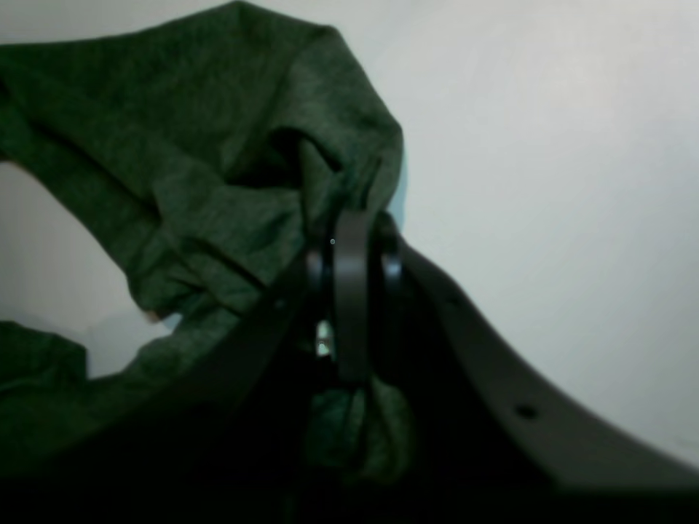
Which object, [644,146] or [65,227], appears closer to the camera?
[644,146]

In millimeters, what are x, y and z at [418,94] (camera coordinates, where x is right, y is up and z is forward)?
(23, 57, 134)

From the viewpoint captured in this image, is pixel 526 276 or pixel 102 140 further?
pixel 102 140

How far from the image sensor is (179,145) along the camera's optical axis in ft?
0.551

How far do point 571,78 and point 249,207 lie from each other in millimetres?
110

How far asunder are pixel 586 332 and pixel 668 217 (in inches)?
1.45

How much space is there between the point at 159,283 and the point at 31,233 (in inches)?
5.10

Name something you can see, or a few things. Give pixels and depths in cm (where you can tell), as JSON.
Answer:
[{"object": "table", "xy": [590, 183], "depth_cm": 11.0}, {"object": "gathered t-shirt", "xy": [189, 160]}]

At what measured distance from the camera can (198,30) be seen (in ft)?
0.543

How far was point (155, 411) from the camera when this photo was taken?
0.057m

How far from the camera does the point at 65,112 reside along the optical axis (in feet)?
0.622

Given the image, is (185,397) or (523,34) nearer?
(185,397)

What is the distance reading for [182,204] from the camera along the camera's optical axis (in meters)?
0.154

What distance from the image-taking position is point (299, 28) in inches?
6.05

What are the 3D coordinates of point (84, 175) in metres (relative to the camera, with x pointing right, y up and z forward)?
(-0.123, 0.040, 0.190)

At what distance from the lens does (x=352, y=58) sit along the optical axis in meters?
0.140

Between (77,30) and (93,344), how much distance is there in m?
0.177

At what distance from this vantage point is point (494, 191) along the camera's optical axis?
0.398 feet
